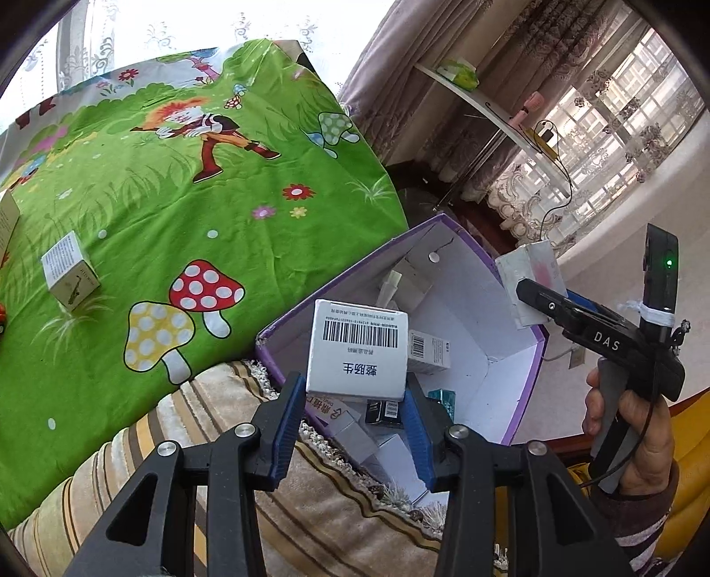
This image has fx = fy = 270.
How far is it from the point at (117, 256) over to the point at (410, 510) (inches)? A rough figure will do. 12in
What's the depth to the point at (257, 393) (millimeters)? 170mm
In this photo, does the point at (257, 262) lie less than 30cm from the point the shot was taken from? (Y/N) Y
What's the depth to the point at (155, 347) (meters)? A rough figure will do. 0.17m
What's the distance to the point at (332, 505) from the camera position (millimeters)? 112mm
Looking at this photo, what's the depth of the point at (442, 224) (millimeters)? 357mm
